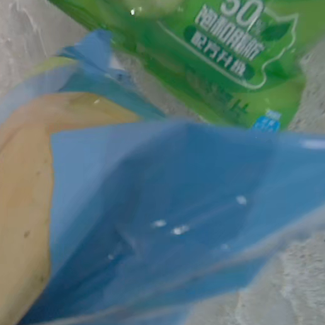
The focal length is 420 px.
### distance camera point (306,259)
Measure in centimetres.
Approximately 26.2 centimetres.

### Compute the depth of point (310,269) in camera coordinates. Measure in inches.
Approximately 10.3 inches.

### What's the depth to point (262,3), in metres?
About 0.216 metres from the camera.

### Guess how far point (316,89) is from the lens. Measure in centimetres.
Looks like 27.1 centimetres.

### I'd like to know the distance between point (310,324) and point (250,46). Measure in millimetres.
Close to 129 millimetres.

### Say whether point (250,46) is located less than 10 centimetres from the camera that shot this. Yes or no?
No

